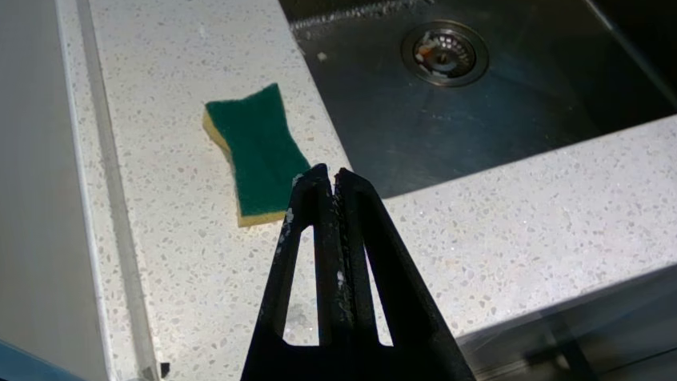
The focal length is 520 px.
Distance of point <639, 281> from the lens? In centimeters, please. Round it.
34 centimeters, roughly.
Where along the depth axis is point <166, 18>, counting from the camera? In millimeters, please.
415 millimeters or so.
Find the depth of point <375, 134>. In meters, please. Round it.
Roughly 0.58 meters from the viewpoint.
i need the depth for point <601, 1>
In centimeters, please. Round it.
Approximately 69 centimeters.
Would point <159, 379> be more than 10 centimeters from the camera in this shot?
Yes
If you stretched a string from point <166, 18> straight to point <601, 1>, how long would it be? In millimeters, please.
Best guess: 545 millimeters.
